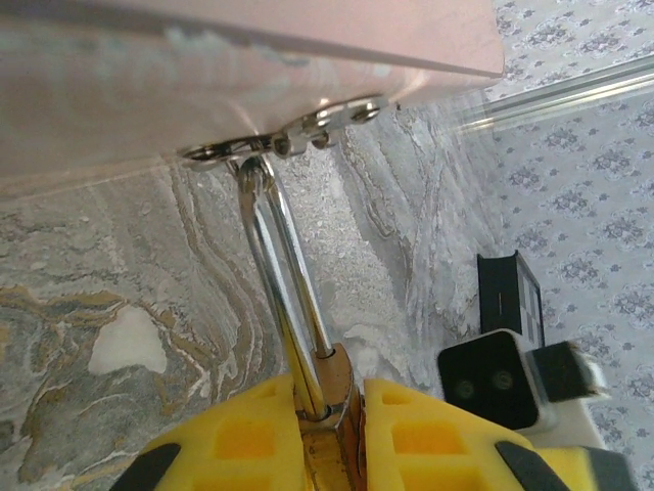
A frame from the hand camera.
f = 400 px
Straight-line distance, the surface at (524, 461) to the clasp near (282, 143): 2.4 in.
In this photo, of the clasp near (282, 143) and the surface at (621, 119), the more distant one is the surface at (621, 119).
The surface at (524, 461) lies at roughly 2.2 in from the camera.
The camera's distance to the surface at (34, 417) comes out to 3.4 in.
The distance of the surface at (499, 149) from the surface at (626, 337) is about 14.7 in.
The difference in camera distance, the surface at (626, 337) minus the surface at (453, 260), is 8.2 in.
